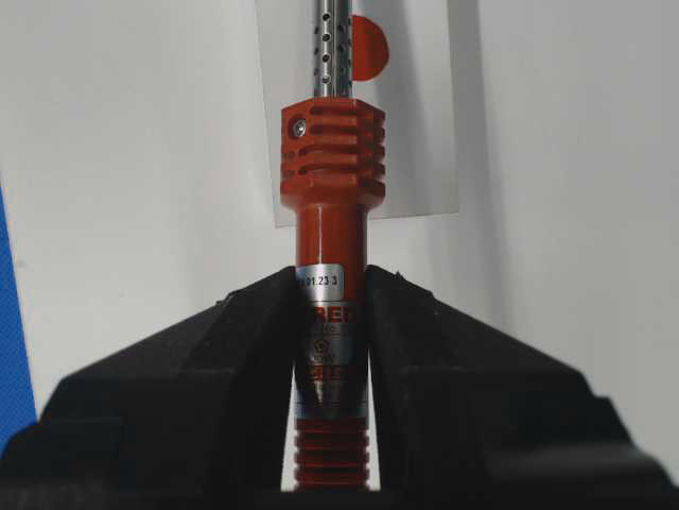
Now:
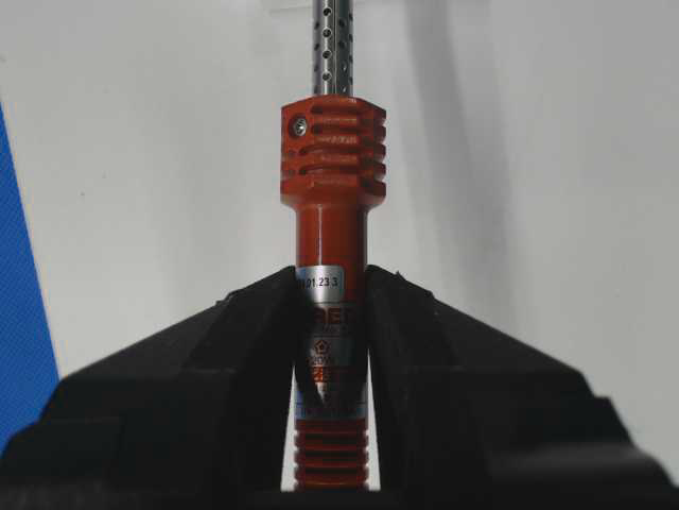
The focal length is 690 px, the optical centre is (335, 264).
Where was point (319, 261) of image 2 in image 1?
moved
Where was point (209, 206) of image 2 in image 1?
hidden
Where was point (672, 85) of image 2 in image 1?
out of view
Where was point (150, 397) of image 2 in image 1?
on the gripper
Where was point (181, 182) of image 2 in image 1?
hidden
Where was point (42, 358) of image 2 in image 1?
out of view
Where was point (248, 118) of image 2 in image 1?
hidden
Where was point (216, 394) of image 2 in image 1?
on the gripper
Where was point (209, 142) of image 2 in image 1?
hidden
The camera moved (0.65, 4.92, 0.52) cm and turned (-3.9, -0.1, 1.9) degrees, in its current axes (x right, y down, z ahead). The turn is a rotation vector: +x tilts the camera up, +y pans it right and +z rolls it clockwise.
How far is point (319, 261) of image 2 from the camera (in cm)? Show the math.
Match in image 1: it moved, so can't triangulate
Depth by eye ≈ 15.0 cm
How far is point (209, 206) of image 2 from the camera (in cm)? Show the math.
Match in image 1: hidden, so can't triangulate
Depth by eye ≈ 21.8 cm
